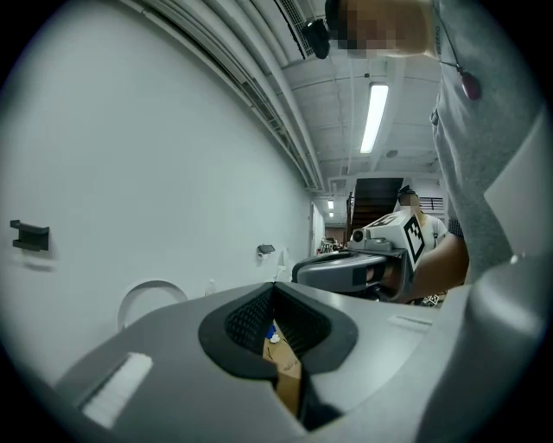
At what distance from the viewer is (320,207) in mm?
4301

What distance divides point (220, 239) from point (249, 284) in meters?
0.609

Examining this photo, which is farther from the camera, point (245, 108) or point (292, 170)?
point (292, 170)

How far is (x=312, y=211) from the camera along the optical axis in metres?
3.907

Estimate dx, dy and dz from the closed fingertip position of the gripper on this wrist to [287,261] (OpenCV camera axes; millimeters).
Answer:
(211, 590, 1762)

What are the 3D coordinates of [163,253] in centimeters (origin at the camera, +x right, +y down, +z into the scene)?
(-61.5, 19.5, 59.5)

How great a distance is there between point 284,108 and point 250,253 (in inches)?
67.61

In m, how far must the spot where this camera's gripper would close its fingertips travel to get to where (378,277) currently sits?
0.109

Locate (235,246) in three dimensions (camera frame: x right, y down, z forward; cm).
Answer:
(-33.2, 24.7, 112.4)

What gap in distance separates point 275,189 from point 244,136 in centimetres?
84.1

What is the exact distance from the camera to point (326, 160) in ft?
8.478

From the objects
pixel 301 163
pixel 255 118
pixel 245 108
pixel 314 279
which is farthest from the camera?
pixel 301 163

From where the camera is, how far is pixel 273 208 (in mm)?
1799

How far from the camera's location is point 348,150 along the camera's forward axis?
2.132 metres

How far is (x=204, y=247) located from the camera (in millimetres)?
842

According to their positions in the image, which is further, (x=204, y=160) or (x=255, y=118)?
(x=255, y=118)

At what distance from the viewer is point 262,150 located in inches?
61.07

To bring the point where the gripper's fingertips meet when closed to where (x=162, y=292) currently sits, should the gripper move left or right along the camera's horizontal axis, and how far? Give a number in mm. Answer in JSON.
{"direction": "left", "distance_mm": 460}

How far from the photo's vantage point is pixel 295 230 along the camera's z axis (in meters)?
2.589

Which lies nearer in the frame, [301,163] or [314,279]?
[314,279]

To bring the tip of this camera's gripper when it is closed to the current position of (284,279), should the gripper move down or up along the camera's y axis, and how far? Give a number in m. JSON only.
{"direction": "down", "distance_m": 0.624}

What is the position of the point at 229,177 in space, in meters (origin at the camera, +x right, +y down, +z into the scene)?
(-0.376, -0.356, 1.073)

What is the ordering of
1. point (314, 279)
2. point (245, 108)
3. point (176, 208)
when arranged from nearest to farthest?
point (314, 279) < point (176, 208) < point (245, 108)

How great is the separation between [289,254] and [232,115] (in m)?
1.954

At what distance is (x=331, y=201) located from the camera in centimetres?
407.4

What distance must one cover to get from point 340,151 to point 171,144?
268.2 centimetres

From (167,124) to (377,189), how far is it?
13.947 feet
